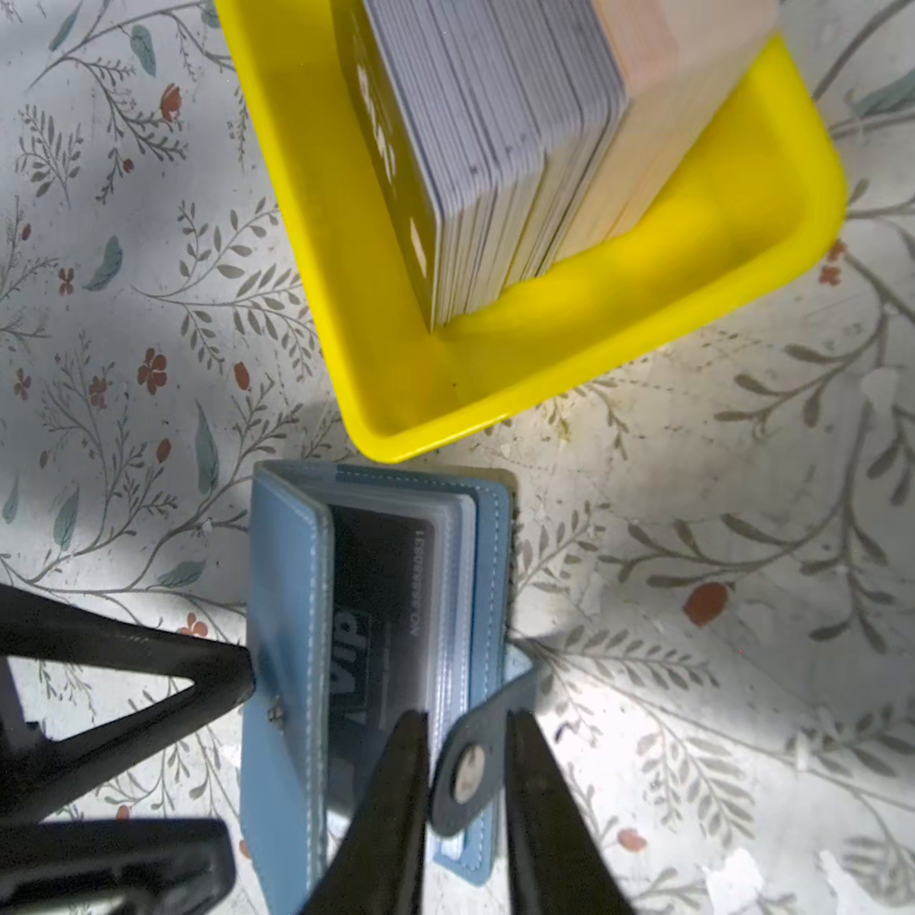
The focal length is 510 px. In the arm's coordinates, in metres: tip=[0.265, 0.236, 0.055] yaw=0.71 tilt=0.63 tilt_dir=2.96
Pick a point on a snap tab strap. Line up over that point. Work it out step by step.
Snap tab strap: at (471, 772)
Going straight down, the gripper lands at: (474, 742)
Error right in the picture ≈ -0.002 m
Error up in the picture ≈ -0.007 m
Picture right, in the arm's axes = (cos(yaw), sin(yaw)) = (cos(0.71), sin(0.71)) = (0.758, 0.652)
Picture up, in the arm's axes = (-sin(yaw), cos(yaw)) = (-0.652, 0.758)
Move = error right * picture right + error up * picture up = -0.002 * (0.758, 0.652) + (-0.007) * (-0.652, 0.758) = (0.003, -0.007) m
Target = tip + move = (0.265, 0.236) + (0.003, -0.007) = (0.268, 0.229) m
Distance to move = sqrt(0.003^2 + (-0.007)^2) = 0.008 m
Already lined up (within 0.02 m)? 0.008 < 0.02, so yes
